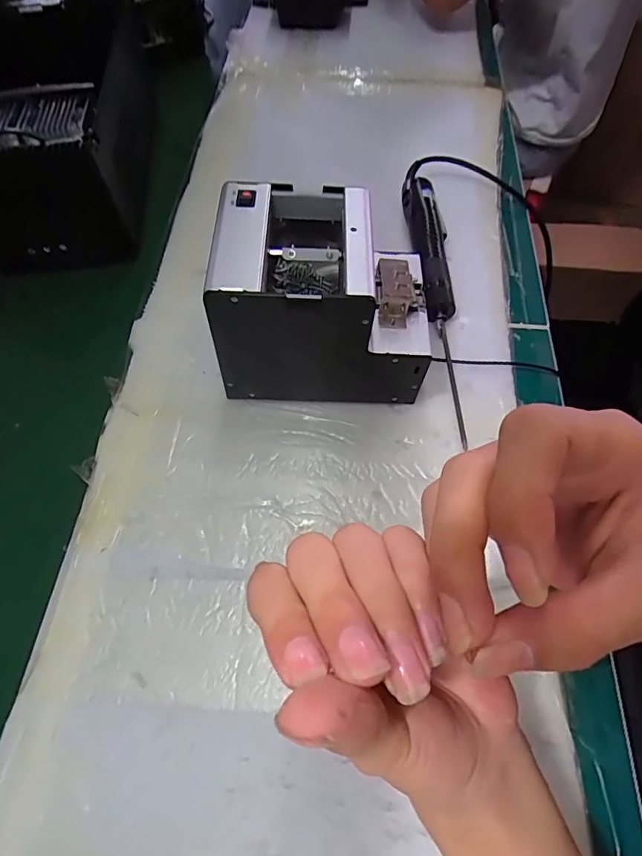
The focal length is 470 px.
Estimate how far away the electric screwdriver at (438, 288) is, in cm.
50.7
